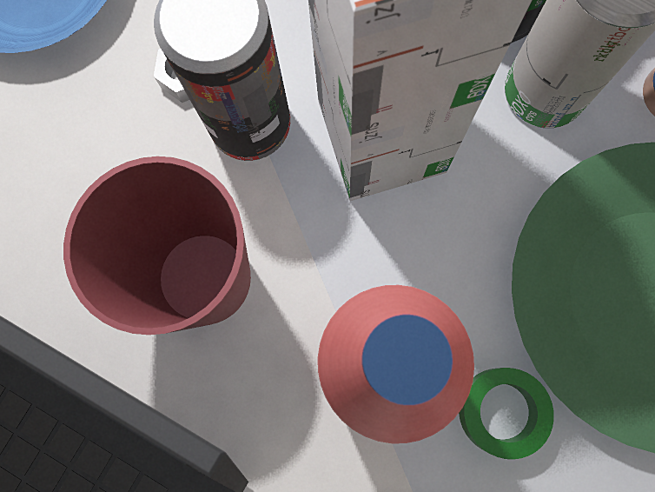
the point at (x=314, y=209) range from camera: 42.4 centimetres.
nearer the camera, the cup located at (x=157, y=248) or the point at (x=234, y=289): The point at (x=234, y=289).
Distance (the can located at (x=226, y=63), the bottle located at (x=395, y=364)): 15.9 centimetres.
